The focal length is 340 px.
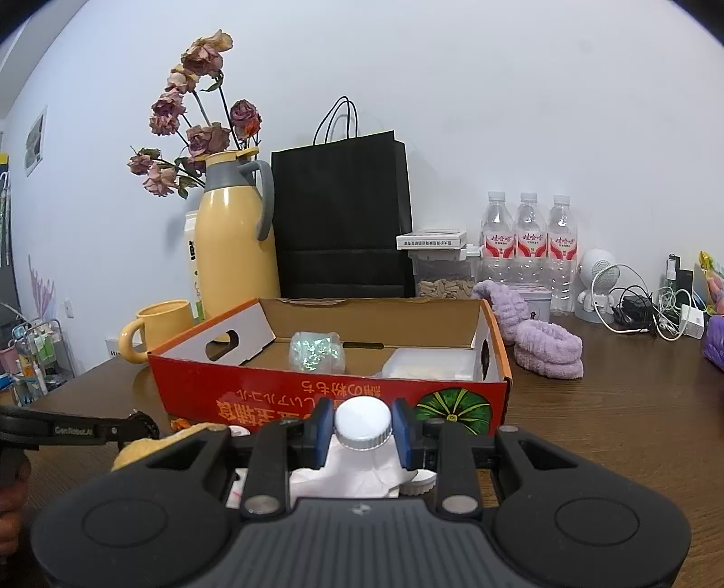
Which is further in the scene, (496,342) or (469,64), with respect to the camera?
(469,64)

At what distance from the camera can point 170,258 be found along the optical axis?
0.86m

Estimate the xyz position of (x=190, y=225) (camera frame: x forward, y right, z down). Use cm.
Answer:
(59.0, -34.5, -20.2)

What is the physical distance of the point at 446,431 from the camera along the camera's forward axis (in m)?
0.09

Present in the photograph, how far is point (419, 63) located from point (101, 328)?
144.7cm

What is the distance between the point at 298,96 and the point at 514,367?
69.0cm

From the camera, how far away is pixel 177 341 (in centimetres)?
33.2

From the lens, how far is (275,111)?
636mm

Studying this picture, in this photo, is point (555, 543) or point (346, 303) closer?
point (555, 543)

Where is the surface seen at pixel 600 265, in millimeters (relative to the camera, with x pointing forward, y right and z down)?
(487, 426, -110)

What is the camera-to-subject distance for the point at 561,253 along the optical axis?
0.52 m

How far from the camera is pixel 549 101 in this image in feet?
1.54

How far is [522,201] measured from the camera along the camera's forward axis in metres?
0.54

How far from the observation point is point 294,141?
65.0 centimetres

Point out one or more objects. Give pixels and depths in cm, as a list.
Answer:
- white-capped bottle [362, 423]: 11.7 cm

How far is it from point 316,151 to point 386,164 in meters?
0.14

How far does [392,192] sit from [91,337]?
1443 mm

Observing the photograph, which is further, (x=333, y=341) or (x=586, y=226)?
(x=586, y=226)
